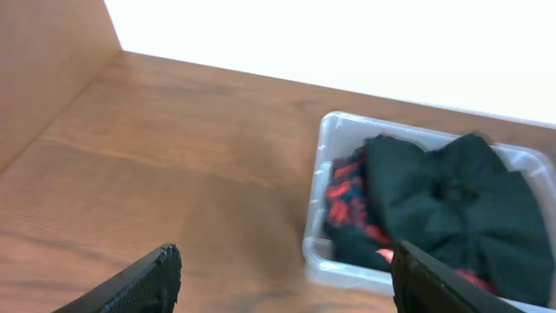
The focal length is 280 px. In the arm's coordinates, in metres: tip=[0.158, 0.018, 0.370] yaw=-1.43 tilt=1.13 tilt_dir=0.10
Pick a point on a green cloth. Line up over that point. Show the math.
Green cloth: pixel (456, 205)
Going straight down, the gripper lands: below the picture
Gap right in the picture ≈ 0.277 m
Gap up in the picture ≈ 0.164 m
Picture right, in the arm's axes = (cos(yaw), sin(yaw)) = (cos(-1.43), sin(-1.43)) = (0.140, -0.990)
Picture up, in the arm's axes = (-sin(yaw), cos(yaw)) = (0.990, 0.140)
Move = gap right · picture right + gap up · picture up = 0.277 · (0.140, -0.990) + 0.164 · (0.990, 0.140) = (0.201, -0.251) m
Target = tip + move = (0.158, 0.018) + (0.201, -0.251) = (0.359, -0.233) m
Distance to move = √(0.201² + (-0.251)²) = 0.322 m
Lined up already (within 0.02 m)? 0.322 ≥ 0.02, so no
